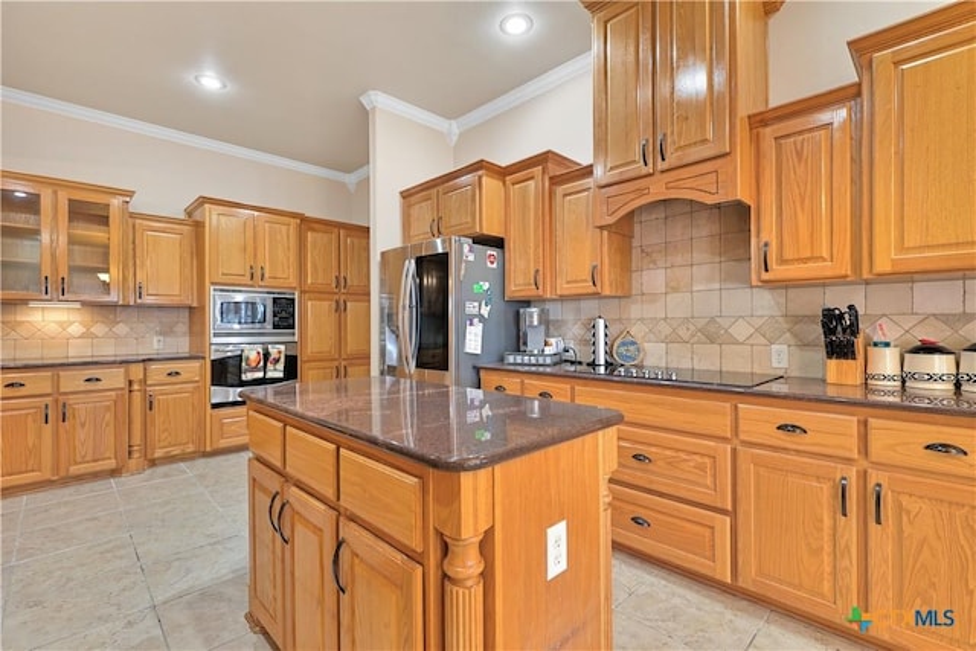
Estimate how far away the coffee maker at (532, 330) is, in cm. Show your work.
Endpoints: (533, 307), (533, 353)
Physical size ≈ 33.2 cm
Size in pixels = 353 - 307 = 46 px
Focal length ≈ 450 px
Distance = focal length · physical size / size in pixels = 450 · 33.2 / 46 = 324.8 cm
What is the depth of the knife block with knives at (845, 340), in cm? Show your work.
Endpoints: (839, 307), (846, 385)
Physical size ≈ 33.5 cm
Size in pixels = √((846 - 839)² + (385 - 307)²) = 78 px
Distance = focal length · physical size / size in pixels = 450 · 33.5 / 78 = 193.3 cm
